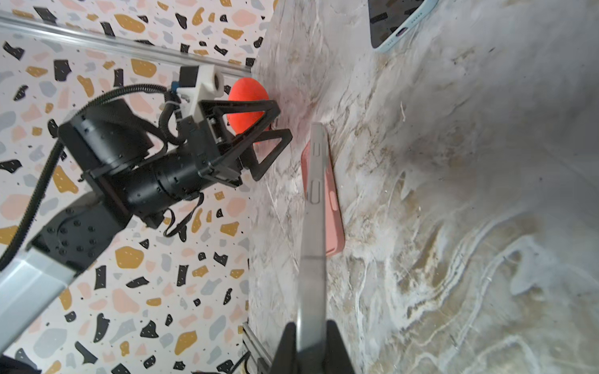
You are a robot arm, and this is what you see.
Find the difference in distance from the camera, the surface at (341, 141) versus the phone @ (313, 234). Answer in inches. Answer: That's about 8.4 in.
Find the difference in distance from the camera, the surface at (190, 22) versus the surface at (513, 68). Answer in inches. Answer: That's about 22.5 in.
Find the difference in distance from the camera, the surface at (24, 108) versus the surface at (528, 128). Answer in inches. Answer: That's about 22.0 in.
What's the camera's distance to the surface at (498, 68), in inches? Answer: The camera is 5.8 in from the surface at (498, 68).
How far away does the surface at (463, 68) sit from the point where this was shot, in inches? Answer: 6.6 in from the camera.
